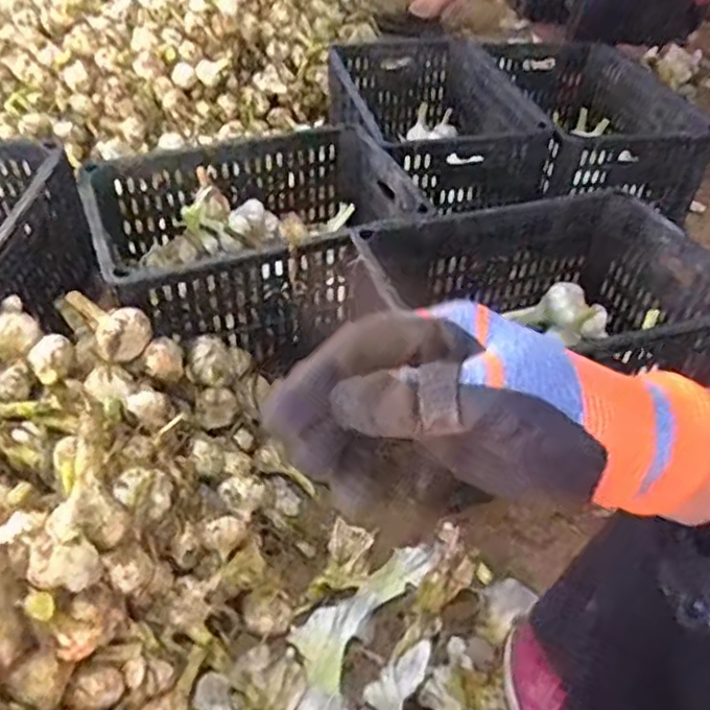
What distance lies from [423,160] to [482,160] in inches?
4.37

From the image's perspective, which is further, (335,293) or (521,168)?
(521,168)

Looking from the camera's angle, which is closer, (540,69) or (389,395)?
(389,395)

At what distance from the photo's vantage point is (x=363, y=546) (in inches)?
30.80

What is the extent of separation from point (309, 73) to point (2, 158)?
0.618 metres

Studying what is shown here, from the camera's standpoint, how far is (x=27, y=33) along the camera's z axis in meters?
1.262

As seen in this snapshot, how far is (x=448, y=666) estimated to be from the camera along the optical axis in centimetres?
70.6

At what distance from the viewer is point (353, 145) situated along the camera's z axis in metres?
1.007

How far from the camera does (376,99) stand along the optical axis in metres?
1.251

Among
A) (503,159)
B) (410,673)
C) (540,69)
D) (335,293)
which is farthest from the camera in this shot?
(540,69)

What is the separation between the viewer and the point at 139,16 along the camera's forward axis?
124.9 centimetres

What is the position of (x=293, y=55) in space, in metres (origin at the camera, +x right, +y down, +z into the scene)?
(-0.117, -0.571, 1.312)

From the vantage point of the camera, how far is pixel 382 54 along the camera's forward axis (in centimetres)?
127.9

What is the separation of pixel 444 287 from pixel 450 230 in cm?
9.6

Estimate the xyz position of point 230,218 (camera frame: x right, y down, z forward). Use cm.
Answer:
(-18.0, -19.6, 99.1)

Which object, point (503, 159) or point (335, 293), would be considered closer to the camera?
point (335, 293)

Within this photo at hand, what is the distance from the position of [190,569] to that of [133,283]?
1.059 ft

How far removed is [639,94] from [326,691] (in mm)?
977

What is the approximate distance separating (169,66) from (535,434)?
120.9 centimetres

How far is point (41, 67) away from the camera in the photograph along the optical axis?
1.248 m

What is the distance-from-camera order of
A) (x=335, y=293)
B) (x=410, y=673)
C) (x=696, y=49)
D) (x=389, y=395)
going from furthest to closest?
(x=696, y=49)
(x=335, y=293)
(x=410, y=673)
(x=389, y=395)

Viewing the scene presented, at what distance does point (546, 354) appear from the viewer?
0.857 ft

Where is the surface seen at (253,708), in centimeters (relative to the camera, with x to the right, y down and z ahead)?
(-10.1, 35.0, 68.1)
